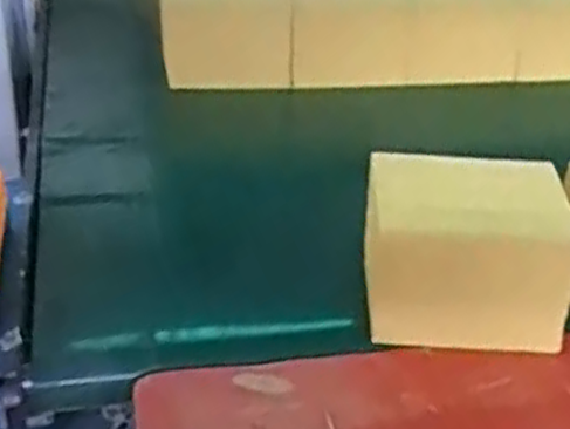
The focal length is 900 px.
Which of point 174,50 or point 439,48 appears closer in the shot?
point 174,50

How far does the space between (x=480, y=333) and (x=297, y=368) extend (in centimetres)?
15.4

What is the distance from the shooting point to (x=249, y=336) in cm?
78.6

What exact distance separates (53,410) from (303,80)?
2.164 feet

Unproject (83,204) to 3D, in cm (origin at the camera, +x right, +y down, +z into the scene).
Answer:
(-20.2, -1.0, 90.2)

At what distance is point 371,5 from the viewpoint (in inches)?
45.47

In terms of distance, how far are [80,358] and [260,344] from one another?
0.152 metres

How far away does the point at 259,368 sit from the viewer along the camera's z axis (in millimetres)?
724

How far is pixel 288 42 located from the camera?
1146 millimetres

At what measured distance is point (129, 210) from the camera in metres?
0.898

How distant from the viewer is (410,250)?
0.710 meters

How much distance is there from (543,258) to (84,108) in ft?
1.975

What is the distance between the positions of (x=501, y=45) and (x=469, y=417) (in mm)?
706

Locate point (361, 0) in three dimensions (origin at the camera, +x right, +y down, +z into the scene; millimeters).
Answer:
(97, -271, 1140)

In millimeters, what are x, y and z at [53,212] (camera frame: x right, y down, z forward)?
(-225, -2, 872)

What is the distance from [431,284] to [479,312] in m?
0.048

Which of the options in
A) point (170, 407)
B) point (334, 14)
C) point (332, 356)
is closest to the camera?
point (170, 407)

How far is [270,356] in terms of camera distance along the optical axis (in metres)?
0.745

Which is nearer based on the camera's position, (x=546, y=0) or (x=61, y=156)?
(x=61, y=156)

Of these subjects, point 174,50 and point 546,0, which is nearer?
point 174,50

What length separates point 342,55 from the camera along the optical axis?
120.4 centimetres

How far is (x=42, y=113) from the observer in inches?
41.30

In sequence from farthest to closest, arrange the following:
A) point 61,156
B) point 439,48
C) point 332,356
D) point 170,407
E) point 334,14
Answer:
point 439,48
point 334,14
point 61,156
point 332,356
point 170,407
